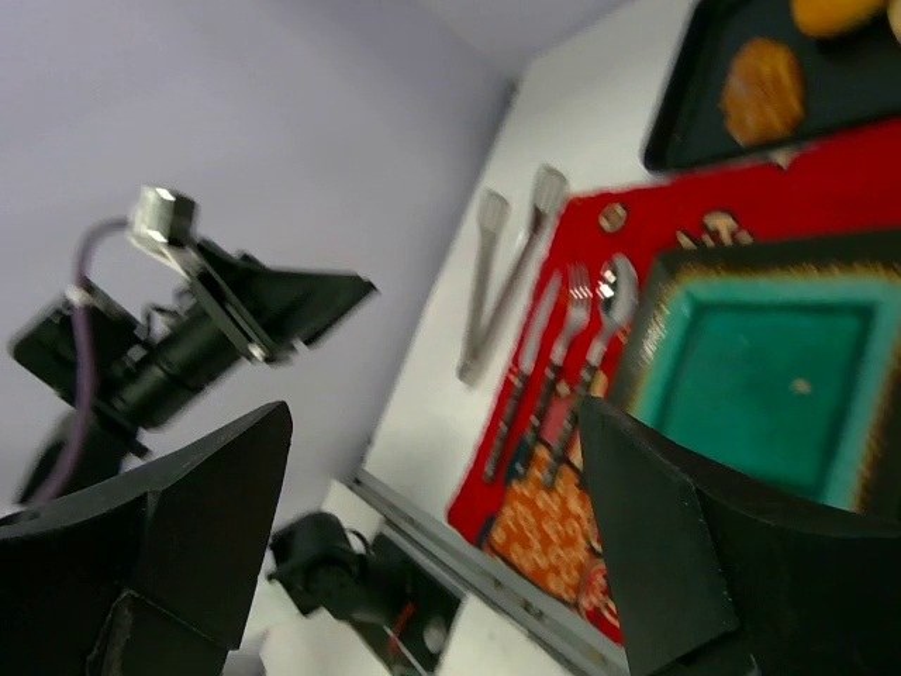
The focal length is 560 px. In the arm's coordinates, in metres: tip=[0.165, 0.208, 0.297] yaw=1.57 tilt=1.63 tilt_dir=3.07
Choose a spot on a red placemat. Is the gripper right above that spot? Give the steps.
Red placemat: pixel (839, 186)
Spot straight below the gripper: (871, 617)
Error right in the image ~ 0.108 m, after correcting for the viewing angle (in raw pixels, the point is left of the landing spot)
Error up in the image ~ 0.235 m
Image right, in the arm's axes = (cos(yaw), sin(yaw)) = (cos(1.57), sin(1.57)) = (0.001, 1.000)
Image up, in the arm's axes = (-sin(yaw), cos(yaw)) = (-1.000, 0.001)
Move = error right * image right + error up * image up = 0.108 * (0.001, 1.000) + 0.235 * (-1.000, 0.001) = (-0.235, 0.108) m
Goal = tip + move = (0.165, 0.208) + (-0.235, 0.108) = (-0.070, 0.316) m
Distance to move = sqrt((-0.235)**2 + 0.108**2) = 0.259 m
Lined up (within 0.02 m)? 0.259 >= 0.02, so no
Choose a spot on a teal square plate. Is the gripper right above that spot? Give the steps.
Teal square plate: pixel (762, 359)
Spot straight below the gripper: (871, 617)
Error right in the image ~ 0.013 m, after correcting for the viewing angle (in raw pixels, the point is left of the landing spot)
Error up in the image ~ 0.154 m
Image right, in the arm's axes = (cos(yaw), sin(yaw)) = (cos(1.57), sin(1.57)) = (0.001, 1.000)
Image up, in the arm's axes = (-sin(yaw), cos(yaw)) = (-1.000, 0.001)
Move = error right * image right + error up * image up = 0.013 * (0.001, 1.000) + 0.154 * (-1.000, 0.001) = (-0.154, 0.013) m
Goal = tip + move = (0.165, 0.208) + (-0.154, 0.013) = (0.011, 0.221) m
Distance to move = sqrt((-0.154)**2 + 0.013**2) = 0.155 m
Lined up (within 0.02 m)? 0.155 >= 0.02, so no
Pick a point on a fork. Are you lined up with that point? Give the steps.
Fork: pixel (577, 275)
Spot straight below the gripper: (871, 617)
Error right in the image ~ -0.095 m
Error up in the image ~ 0.341 m
Image right, in the arm's axes = (cos(yaw), sin(yaw)) = (cos(1.57), sin(1.57)) = (0.001, 1.000)
Image up, in the arm's axes = (-sin(yaw), cos(yaw)) = (-1.000, 0.001)
Move = error right * image right + error up * image up = -0.095 * (0.001, 1.000) + 0.341 * (-1.000, 0.001) = (-0.341, -0.095) m
Goal = tip + move = (0.165, 0.208) + (-0.341, -0.095) = (-0.176, 0.113) m
Distance to move = sqrt((-0.341)**2 + (-0.095)**2) = 0.354 m
Lined up (within 0.02 m)? 0.354 >= 0.02, so no
